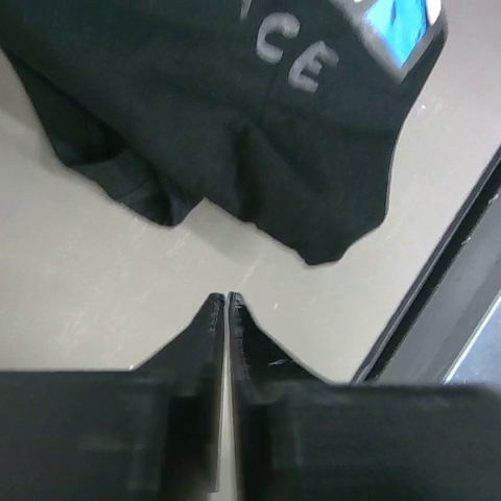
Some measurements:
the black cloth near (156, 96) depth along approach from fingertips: 8 centimeters.
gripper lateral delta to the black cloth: 3 centimeters left.
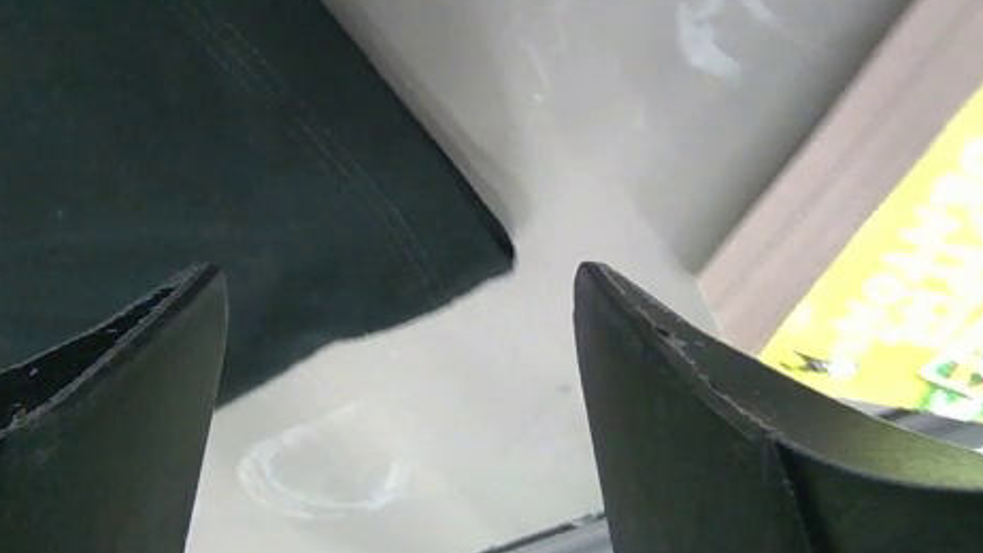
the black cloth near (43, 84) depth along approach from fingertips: 3 centimeters.
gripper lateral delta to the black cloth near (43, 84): 6 centimeters left.
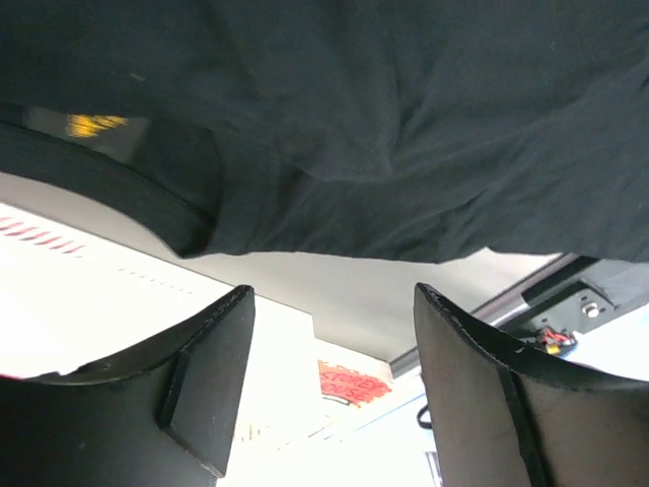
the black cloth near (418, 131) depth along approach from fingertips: 10 centimeters.
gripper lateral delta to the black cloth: 4 centimeters right.
